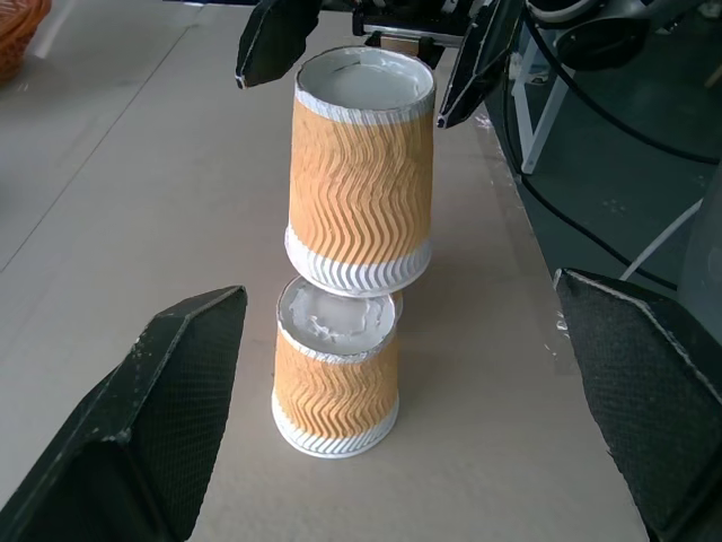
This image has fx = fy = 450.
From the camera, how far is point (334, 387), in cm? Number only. 20.3
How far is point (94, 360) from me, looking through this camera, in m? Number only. 0.267
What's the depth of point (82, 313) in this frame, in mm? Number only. 288
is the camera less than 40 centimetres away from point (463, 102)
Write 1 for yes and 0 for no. 1
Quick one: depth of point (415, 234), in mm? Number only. 179
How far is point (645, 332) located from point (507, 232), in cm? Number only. 30.4
